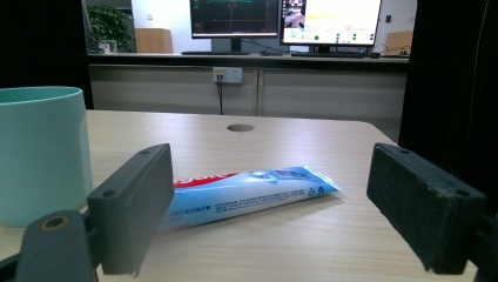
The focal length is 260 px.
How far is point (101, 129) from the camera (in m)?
0.443
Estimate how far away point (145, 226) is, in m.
0.073
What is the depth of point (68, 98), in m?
0.190
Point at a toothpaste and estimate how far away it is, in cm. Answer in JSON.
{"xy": [220, 196], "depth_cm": 20.4}
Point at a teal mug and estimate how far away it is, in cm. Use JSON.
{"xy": [46, 168], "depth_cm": 19.0}
